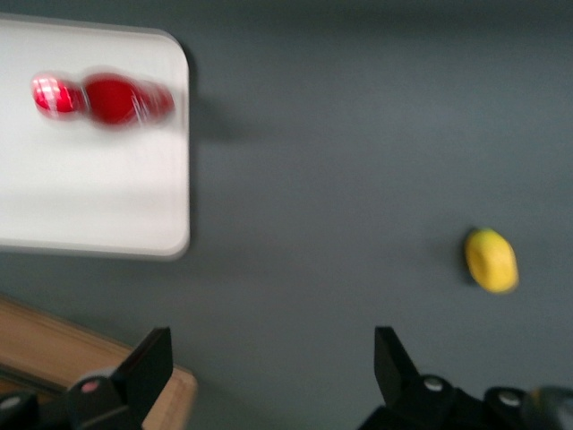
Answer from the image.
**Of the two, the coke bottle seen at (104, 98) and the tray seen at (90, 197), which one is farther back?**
The tray, it's more distant.

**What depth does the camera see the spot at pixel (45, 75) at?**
It's 399 millimeters away.

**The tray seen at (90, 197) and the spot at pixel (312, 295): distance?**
I get 321 millimeters.

